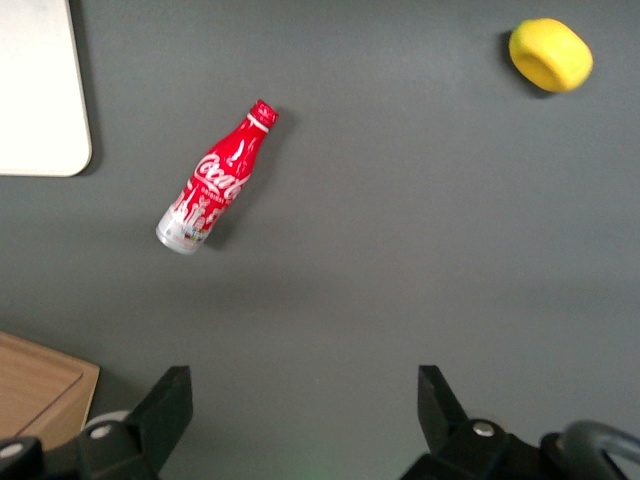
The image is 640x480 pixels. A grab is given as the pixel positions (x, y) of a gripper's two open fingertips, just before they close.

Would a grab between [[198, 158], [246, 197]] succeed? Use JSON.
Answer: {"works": true}

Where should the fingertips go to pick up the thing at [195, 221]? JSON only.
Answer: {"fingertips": [[196, 157], [248, 197]]}

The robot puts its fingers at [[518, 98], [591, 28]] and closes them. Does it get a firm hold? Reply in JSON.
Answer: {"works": true}

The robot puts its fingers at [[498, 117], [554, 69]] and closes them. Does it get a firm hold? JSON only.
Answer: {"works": false, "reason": "finger_hits_object"}

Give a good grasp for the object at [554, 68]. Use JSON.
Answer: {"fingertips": [[520, 82], [573, 28]]}

